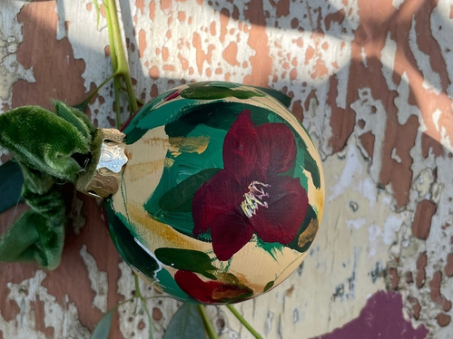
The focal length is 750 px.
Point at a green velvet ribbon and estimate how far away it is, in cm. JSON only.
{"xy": [43, 175], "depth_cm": 29.6}
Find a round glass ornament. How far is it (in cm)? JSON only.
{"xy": [215, 193], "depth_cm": 26.1}
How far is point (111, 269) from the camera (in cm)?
33.8
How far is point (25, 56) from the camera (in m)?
0.33
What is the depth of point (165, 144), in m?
0.27
